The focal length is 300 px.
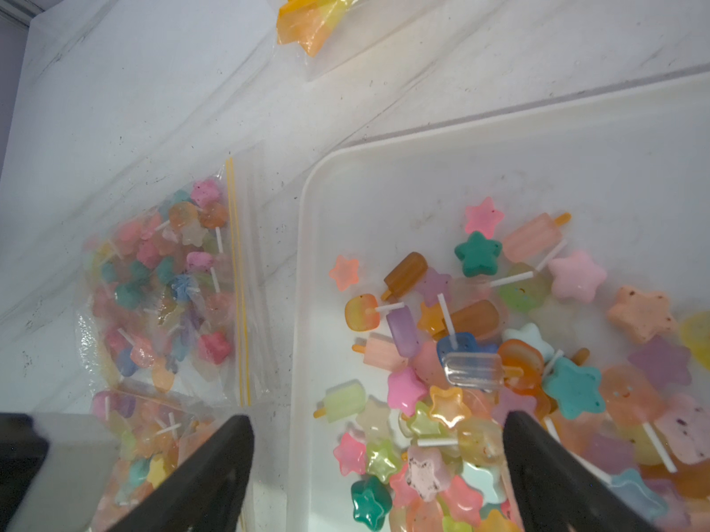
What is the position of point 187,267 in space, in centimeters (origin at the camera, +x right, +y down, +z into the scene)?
(-13.6, 0.1, 25.1)

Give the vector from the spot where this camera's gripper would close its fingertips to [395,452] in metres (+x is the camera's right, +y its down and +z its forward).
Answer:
(0.017, 0.053, 0.079)

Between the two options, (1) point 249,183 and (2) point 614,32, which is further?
(1) point 249,183

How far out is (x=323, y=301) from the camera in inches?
8.18

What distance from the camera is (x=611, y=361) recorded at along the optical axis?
0.136m

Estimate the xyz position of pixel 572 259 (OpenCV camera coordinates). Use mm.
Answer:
(110, -3, 143)

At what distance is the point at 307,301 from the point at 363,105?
137mm

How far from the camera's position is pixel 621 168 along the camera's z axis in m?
0.140

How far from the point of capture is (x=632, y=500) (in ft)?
0.394

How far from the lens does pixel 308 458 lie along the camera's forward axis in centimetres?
20.1

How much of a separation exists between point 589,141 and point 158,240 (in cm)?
31.6

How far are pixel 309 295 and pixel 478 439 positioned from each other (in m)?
0.130

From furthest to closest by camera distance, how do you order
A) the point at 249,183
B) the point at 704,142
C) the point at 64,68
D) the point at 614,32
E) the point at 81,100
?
1. the point at 64,68
2. the point at 81,100
3. the point at 249,183
4. the point at 614,32
5. the point at 704,142

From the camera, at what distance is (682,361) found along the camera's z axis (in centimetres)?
12.2

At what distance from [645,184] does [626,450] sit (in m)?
0.117

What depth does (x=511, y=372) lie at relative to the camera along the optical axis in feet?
0.449

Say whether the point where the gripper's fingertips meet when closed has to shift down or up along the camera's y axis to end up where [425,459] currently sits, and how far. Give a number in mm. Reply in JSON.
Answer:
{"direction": "down", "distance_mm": 45}

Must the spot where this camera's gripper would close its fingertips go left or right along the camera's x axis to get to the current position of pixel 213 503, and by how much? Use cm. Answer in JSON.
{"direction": "left", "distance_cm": 4.4}

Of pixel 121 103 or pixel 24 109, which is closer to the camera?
pixel 121 103

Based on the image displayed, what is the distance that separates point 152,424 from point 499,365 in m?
0.268

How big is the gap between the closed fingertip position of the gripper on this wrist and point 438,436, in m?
0.077

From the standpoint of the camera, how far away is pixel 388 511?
0.168 m

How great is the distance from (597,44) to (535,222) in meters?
0.098

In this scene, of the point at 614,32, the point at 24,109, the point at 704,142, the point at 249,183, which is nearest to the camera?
the point at 704,142

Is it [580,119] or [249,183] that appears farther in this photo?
[249,183]

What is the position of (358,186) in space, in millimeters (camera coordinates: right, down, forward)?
(3, -51, 205)

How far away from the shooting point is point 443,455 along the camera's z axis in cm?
15.4
